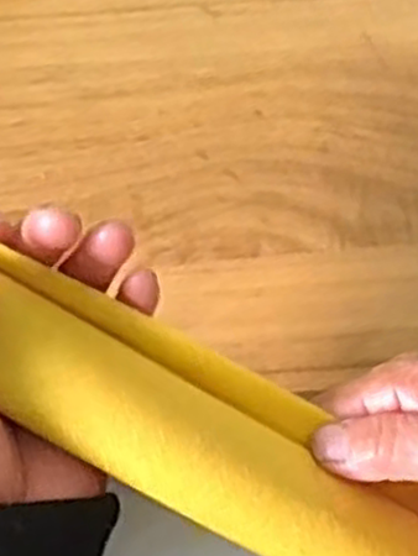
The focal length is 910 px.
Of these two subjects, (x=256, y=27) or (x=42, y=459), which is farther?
(x=256, y=27)

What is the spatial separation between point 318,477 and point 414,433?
3.6 cm

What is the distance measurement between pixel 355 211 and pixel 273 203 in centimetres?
4.1

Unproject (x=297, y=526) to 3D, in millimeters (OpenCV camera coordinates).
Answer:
(29, 80, 295)

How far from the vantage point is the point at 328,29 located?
0.48 m

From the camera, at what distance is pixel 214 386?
0.995 feet

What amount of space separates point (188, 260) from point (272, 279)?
0.04 meters

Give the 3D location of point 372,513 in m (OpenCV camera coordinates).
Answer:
(0.055, 0.079, 0.307)

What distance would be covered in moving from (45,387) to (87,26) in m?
0.28

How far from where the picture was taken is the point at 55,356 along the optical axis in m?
0.28

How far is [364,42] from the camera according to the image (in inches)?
18.83

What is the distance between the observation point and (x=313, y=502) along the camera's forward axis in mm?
296

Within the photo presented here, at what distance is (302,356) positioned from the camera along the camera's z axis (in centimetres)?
42.2

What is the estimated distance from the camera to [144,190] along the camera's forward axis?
461 mm

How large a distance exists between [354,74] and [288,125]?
0.150 ft

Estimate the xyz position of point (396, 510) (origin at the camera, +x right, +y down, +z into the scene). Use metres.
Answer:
(0.065, 0.081, 0.315)

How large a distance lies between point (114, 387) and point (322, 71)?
0.25m

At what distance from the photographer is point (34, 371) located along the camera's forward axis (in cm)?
28.1

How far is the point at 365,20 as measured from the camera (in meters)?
0.48

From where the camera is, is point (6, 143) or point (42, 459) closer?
point (42, 459)
